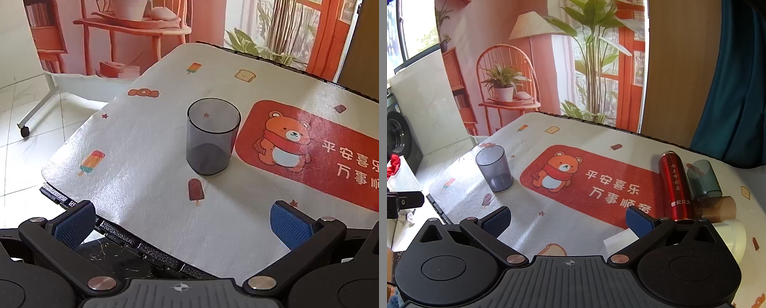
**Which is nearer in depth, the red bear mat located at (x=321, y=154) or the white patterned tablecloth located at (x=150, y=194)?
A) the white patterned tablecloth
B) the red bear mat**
A)

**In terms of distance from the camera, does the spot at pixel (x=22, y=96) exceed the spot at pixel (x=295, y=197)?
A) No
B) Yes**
B)

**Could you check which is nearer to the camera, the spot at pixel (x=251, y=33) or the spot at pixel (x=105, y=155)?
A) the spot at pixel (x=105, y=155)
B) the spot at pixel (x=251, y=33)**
A)

